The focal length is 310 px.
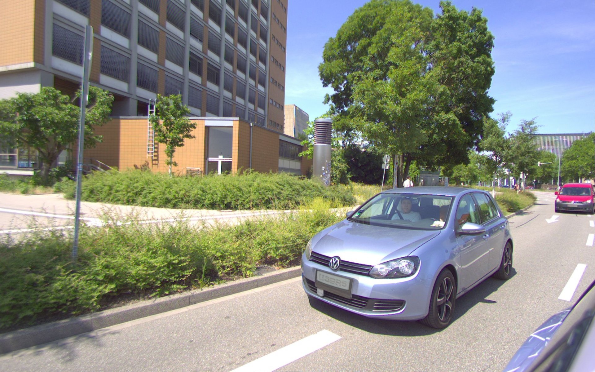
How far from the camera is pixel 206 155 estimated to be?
21358 millimetres

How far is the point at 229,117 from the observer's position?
20.5 m

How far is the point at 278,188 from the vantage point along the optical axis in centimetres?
1351

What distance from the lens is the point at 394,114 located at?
8220 mm

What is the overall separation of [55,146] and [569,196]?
104 feet

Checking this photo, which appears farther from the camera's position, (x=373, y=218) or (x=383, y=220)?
(x=383, y=220)

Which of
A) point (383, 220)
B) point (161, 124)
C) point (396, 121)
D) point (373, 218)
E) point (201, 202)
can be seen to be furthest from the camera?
point (161, 124)

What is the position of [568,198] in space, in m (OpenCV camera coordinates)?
(16.45, 0.93, 18.41)

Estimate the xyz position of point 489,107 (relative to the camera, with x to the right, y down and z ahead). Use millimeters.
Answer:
(16793, -6208, 26347)

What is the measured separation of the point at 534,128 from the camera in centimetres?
2488

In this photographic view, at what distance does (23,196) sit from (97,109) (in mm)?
5830

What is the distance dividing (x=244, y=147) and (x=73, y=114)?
10251 mm

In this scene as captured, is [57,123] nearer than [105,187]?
No

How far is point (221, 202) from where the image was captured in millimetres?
12459

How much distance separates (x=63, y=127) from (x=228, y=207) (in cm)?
1194

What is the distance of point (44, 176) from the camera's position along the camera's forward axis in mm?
19227

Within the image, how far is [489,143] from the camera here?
16.4 meters

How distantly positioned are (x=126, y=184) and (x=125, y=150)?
417 inches

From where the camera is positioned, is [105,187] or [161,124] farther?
[161,124]

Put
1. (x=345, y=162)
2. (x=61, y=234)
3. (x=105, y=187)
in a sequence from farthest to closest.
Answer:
(x=345, y=162) → (x=105, y=187) → (x=61, y=234)

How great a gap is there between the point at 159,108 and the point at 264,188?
21.1 feet

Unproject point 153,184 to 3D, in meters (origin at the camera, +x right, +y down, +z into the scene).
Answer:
(-6.09, 0.09, 13.38)

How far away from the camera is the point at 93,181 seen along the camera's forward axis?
14400 millimetres
